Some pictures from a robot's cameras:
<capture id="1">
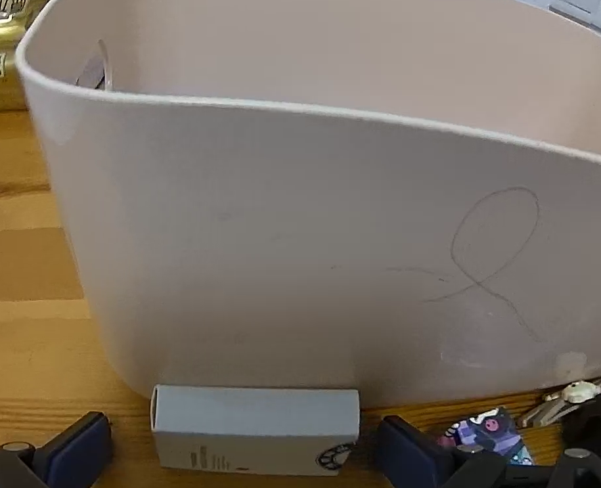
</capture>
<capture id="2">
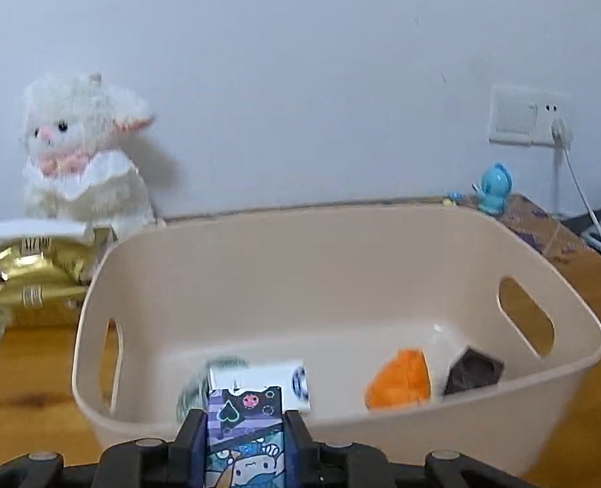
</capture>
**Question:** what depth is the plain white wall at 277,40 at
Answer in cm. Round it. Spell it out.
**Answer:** fifty-seven centimetres

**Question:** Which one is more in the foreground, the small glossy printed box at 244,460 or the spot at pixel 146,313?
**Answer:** the small glossy printed box at 244,460

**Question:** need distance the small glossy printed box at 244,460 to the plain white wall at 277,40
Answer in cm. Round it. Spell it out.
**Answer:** fifty-four centimetres

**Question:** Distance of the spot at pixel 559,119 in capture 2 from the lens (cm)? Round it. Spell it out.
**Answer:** sixty-nine centimetres

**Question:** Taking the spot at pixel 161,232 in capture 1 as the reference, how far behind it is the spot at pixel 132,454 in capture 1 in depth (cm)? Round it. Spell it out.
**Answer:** five centimetres

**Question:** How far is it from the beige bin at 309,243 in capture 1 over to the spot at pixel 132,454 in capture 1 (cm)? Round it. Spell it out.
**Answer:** ten centimetres

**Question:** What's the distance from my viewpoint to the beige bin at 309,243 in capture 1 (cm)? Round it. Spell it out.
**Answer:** nine centimetres

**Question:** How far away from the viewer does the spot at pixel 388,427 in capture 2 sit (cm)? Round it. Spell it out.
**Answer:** nineteen centimetres

